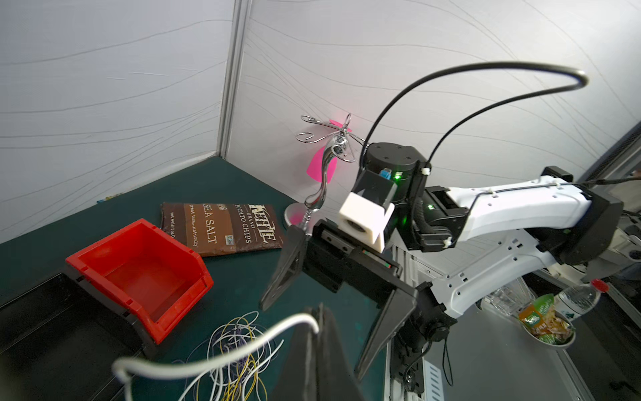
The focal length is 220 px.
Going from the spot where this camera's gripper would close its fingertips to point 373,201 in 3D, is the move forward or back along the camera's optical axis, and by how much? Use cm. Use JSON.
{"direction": "forward", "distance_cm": 8.4}

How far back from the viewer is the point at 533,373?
0.585 metres

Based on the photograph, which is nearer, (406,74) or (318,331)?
(318,331)

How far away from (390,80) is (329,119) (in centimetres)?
20.1

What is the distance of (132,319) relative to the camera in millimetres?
309

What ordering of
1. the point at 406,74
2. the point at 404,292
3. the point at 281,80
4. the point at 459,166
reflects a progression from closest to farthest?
1. the point at 404,292
2. the point at 406,74
3. the point at 459,166
4. the point at 281,80

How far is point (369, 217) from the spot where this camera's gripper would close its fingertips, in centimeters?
9.5

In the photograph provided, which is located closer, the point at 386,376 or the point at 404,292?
the point at 404,292

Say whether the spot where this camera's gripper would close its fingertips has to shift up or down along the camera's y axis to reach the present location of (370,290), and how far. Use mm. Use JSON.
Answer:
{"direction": "down", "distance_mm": 42}

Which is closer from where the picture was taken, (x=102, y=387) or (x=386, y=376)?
(x=102, y=387)

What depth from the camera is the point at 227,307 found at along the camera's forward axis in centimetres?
44.1

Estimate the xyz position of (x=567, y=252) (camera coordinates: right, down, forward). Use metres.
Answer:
(0.385, 0.084, 0.344)

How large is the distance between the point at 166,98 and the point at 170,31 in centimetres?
14.9

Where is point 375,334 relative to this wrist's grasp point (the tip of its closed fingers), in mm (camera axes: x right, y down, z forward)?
(48, 58, 90)

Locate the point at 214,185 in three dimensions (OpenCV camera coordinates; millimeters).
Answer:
(-323, -23, 710)

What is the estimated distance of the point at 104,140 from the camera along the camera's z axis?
49.5cm

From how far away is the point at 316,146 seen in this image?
0.750 m

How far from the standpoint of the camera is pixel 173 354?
1.176ft

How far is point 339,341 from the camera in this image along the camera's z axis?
0.241 feet

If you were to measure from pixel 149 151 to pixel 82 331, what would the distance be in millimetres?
420

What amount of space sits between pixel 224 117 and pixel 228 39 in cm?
23.0

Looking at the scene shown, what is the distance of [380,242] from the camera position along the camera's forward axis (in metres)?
0.214

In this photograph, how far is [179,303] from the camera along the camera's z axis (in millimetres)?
373

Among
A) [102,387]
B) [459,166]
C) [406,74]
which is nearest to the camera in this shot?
[102,387]

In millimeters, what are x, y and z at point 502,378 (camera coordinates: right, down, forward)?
(447, 416, 539)

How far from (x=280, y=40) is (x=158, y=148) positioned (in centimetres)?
45.7

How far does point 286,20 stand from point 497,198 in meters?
0.665
